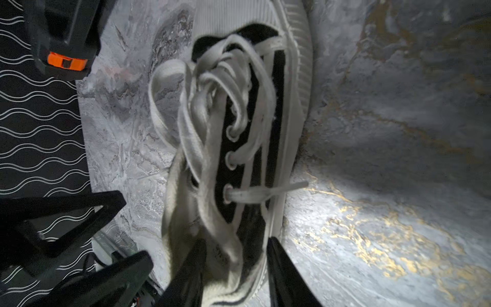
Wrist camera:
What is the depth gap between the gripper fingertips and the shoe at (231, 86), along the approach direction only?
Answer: 35 millimetres.
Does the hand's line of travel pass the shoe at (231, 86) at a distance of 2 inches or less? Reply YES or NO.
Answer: NO.
